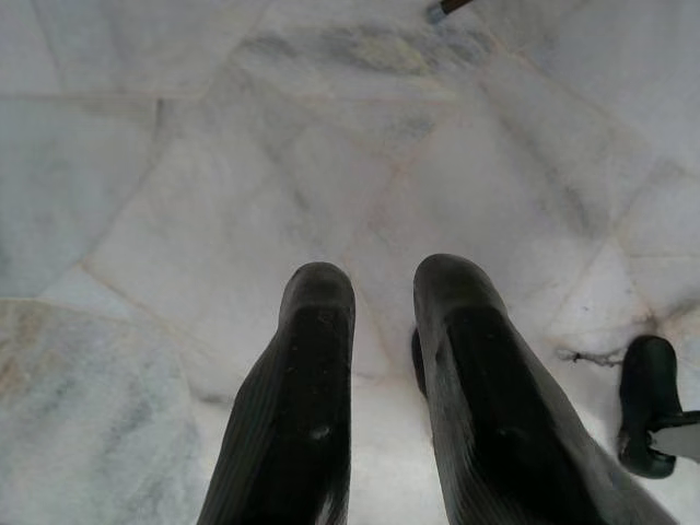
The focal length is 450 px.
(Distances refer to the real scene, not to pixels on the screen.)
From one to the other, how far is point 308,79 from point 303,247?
26.0cm

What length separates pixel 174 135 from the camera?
67.5 centimetres

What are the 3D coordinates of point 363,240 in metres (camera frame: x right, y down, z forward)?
(0.013, -0.033, 0.657)

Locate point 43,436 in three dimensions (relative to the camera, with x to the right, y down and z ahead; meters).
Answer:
(-0.463, 0.259, 0.651)

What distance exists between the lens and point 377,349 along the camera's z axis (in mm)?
646

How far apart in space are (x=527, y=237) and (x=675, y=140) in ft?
0.897

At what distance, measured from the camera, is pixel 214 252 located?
661mm

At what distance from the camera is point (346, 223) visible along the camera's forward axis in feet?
2.163

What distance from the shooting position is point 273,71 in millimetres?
679

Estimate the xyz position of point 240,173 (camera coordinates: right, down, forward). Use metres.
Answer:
(-0.174, -0.135, 0.668)

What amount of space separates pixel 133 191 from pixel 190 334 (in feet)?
0.768

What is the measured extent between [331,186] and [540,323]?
36.9cm

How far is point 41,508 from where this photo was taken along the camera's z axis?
64.6 centimetres

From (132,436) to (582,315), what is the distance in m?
0.687

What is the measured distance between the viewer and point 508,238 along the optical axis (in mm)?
657

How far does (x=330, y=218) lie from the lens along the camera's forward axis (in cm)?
66.0

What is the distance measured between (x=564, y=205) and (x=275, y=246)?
17.23 inches

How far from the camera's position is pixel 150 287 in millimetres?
660
